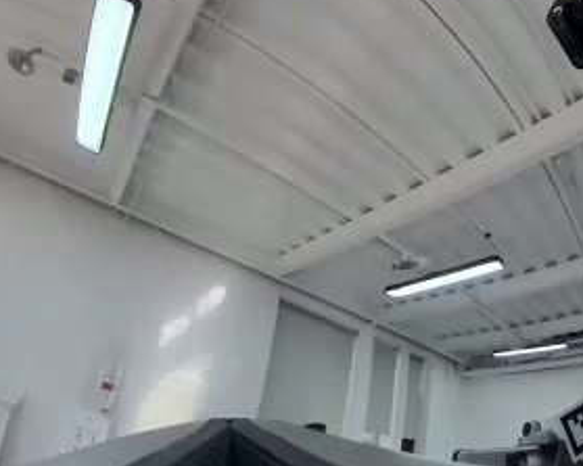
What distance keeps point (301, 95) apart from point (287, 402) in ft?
11.052

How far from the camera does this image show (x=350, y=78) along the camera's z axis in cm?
177.6

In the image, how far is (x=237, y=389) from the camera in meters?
3.062

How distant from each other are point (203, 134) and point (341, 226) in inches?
58.93

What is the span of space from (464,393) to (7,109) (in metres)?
7.855

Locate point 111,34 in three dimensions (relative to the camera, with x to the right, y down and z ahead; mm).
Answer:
(-787, -962, 1220)

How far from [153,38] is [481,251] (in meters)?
3.239

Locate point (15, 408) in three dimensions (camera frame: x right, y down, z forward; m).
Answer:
(-2.231, 1.433, 1.736)

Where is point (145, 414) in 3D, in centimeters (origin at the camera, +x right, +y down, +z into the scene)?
(-130.3, 168.1, 240.4)

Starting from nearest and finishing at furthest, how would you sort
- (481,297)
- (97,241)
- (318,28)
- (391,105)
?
(318,28), (391,105), (97,241), (481,297)

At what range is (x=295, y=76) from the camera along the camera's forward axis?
1802 mm

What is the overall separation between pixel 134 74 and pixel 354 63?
1348 mm

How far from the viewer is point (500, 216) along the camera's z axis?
252.8cm

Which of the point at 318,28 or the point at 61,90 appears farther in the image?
the point at 61,90

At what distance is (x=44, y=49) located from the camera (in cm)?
161.9

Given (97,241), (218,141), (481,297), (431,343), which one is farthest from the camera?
(431,343)

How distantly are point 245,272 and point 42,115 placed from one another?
2650 mm

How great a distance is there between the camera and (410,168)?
90.59 inches

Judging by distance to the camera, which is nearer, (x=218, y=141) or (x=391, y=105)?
(x=391, y=105)

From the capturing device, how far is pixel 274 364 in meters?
3.664

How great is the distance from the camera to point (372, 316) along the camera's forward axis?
14.848 feet

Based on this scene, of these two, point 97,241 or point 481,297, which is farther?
point 481,297

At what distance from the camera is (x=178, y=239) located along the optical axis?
328.9 cm
